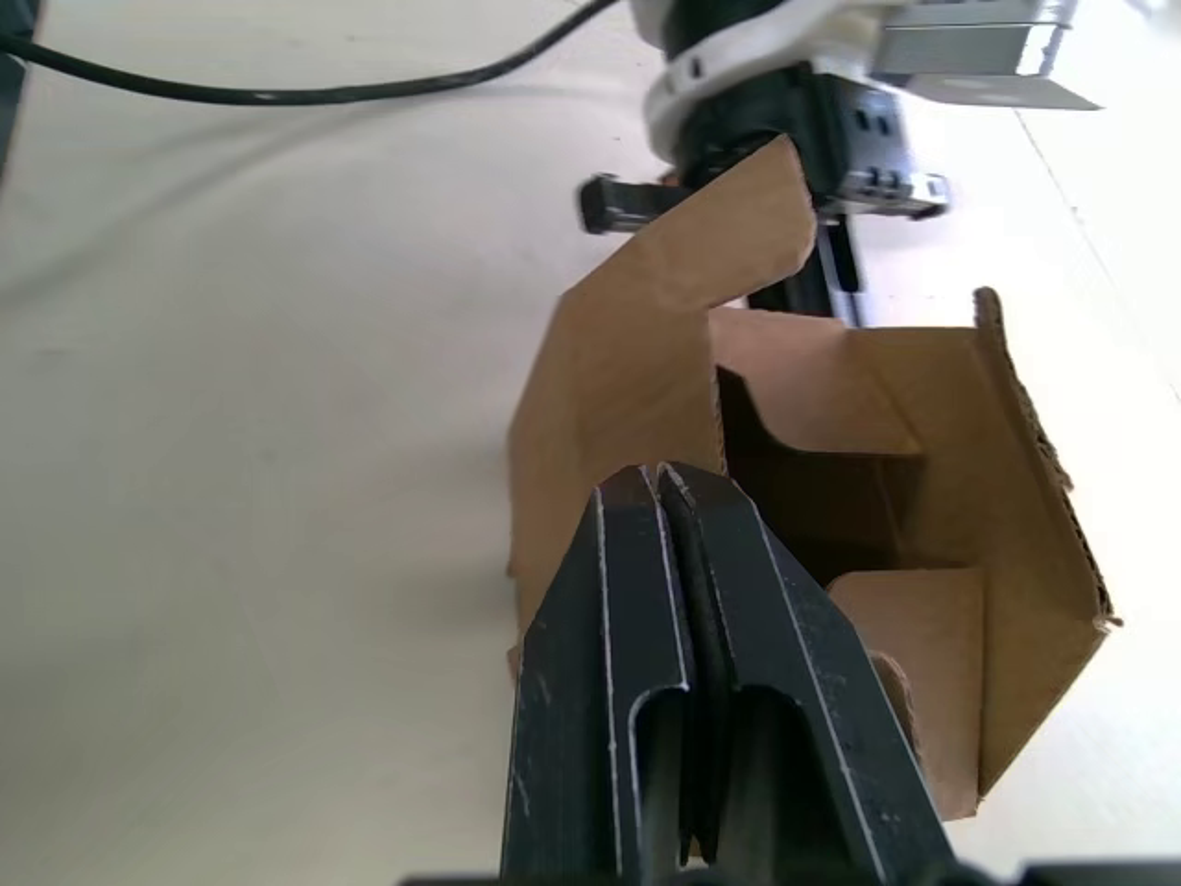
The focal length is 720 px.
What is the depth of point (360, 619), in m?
0.161
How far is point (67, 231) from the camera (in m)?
0.188
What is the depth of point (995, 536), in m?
0.111
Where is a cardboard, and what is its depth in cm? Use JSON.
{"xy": [892, 453], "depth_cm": 12.4}
